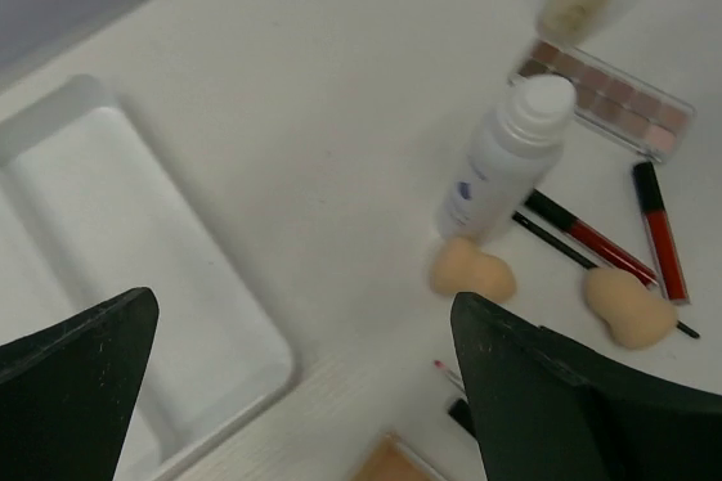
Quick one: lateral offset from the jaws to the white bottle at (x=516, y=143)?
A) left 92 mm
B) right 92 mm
B) right 92 mm
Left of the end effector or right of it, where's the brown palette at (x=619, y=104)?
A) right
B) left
A) right
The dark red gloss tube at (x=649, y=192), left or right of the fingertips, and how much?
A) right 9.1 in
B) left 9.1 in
A) right 9.1 in
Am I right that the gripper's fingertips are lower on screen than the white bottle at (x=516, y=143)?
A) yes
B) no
A) yes
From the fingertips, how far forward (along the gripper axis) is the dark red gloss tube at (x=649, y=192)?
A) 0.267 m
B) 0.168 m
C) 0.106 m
B) 0.168 m
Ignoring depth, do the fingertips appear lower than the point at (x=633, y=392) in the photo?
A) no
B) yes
A) no
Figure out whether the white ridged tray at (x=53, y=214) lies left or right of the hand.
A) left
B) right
A) left
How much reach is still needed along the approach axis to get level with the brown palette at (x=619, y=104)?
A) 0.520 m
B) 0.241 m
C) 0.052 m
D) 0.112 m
B) 0.241 m
